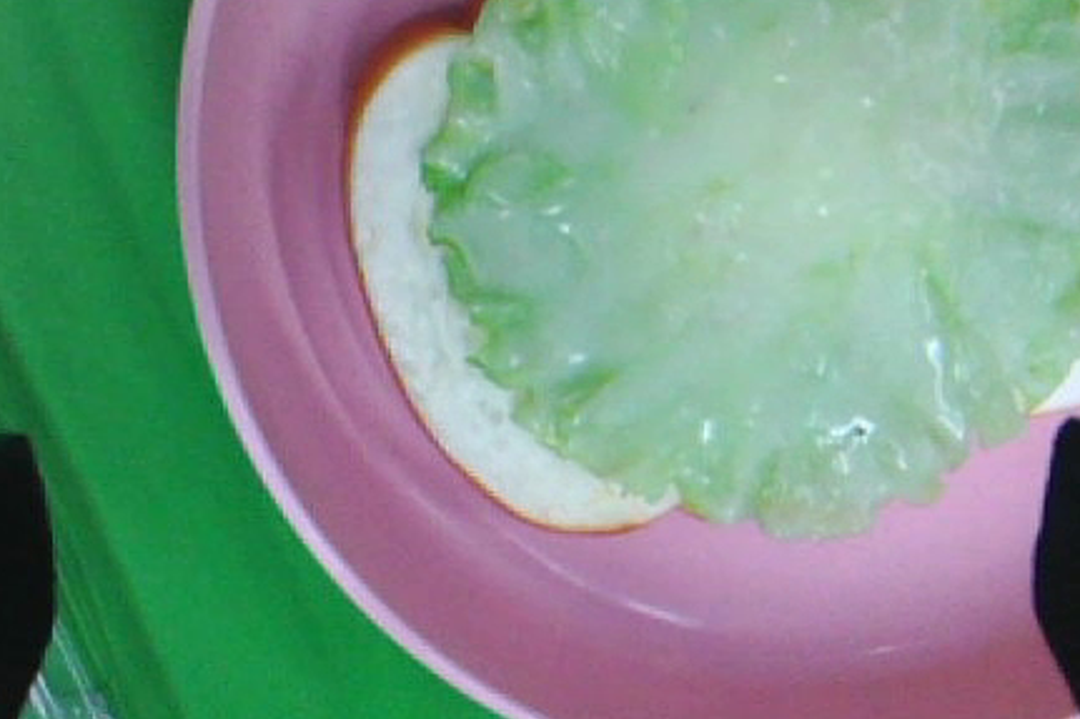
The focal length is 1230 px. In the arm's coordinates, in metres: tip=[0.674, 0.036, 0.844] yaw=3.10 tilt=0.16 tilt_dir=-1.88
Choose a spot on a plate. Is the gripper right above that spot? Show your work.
Plate: at (685, 650)
Where the gripper would land: (512, 279)
Error right in the image ≈ 0.033 m
Error up in the image ≈ -0.074 m
Image right, in the arm's axes = (cos(yaw), sin(yaw)) = (cos(3.10), sin(3.10)) = (-0.999, 0.042)
Image up, in the arm's axes = (-sin(yaw), cos(yaw)) = (-0.042, -0.999)
Move = error right × image right + error up × image up = 0.033 × (-0.999, 0.042) + (-0.074) × (-0.042, -0.999) = (-0.030, 0.075) m
Target = tip + move = (0.674, 0.036) + (-0.030, 0.075) = (0.644, 0.111) m
Length of the move = √((-0.030)² + 0.075²) = 0.081 m
Lined up (within 0.02 m)? 0.081 ≥ 0.02, so no
